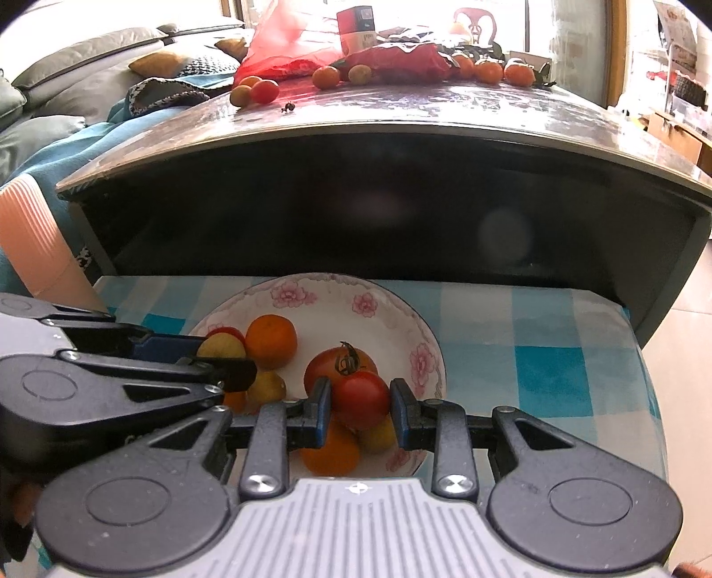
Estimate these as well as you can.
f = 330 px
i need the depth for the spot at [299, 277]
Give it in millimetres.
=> 246 millimetres
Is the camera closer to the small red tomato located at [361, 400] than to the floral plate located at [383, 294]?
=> yes
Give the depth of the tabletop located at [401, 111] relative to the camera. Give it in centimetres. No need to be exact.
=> 18 centimetres
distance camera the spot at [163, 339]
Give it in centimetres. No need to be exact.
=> 15 centimetres
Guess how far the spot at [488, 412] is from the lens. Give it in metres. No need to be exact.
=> 0.19 metres
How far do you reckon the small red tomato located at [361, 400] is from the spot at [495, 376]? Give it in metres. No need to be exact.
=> 0.12 metres
